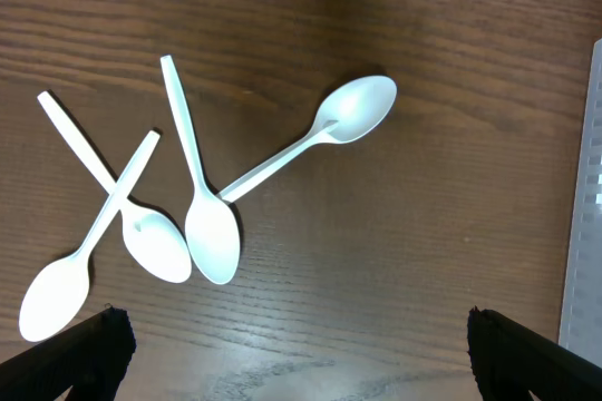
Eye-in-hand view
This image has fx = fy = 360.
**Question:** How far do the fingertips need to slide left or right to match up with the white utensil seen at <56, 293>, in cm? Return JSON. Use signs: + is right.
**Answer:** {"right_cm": -17.1}

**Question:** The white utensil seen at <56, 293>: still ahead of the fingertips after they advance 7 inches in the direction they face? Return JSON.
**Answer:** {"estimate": false}

